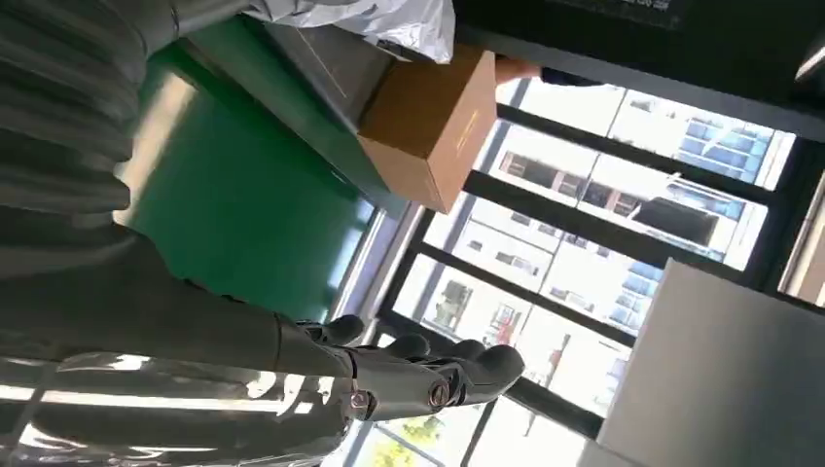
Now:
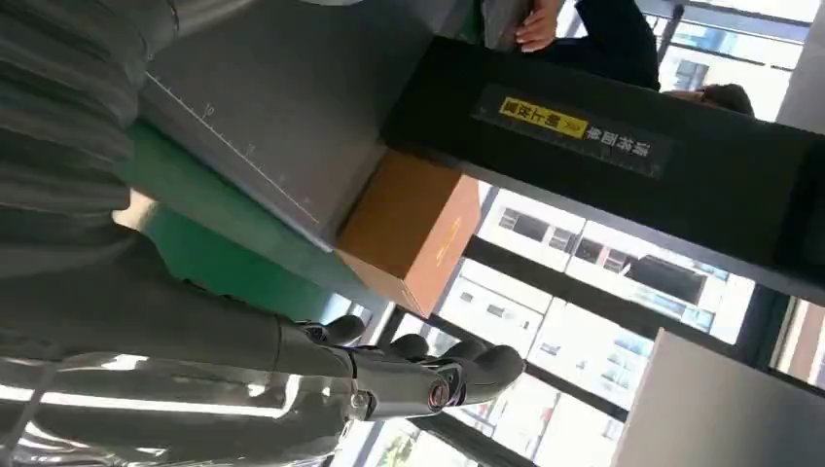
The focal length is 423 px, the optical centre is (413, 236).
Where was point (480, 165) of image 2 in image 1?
[506, 35]
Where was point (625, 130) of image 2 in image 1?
out of view
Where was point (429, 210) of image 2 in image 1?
[450, 92]
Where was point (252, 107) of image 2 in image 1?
out of view
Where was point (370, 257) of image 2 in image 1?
[394, 141]
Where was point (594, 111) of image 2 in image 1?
out of view
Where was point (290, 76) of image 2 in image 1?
out of view
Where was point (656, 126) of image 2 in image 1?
out of view
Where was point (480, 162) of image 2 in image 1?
[500, 32]
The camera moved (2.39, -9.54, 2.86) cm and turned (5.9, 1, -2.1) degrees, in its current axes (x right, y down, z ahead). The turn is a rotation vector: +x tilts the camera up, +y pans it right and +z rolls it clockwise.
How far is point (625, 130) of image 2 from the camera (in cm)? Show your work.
In image 1: out of view, so can't triangulate
Depth: about 43.4 cm
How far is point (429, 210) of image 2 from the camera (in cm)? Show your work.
In image 1: (450, 92)
Lens distortion: small
Without the rotation = (450, 92) rotated by (-5.9, -1, 2.1) degrees = (446, 141)
Disparity in y = 141 - 210 = -69 px
Pixels from centre = 141 - 236 = -95 px
Depth = (focal length * move down - pixels from centre * move ahead) / disparity = (423 * (-9.54) - (-95) * 2.86) / (-69) = (-4035.42 - (-271.7)) / (-69) = -3763.72 / (-69) = 54.5 cm
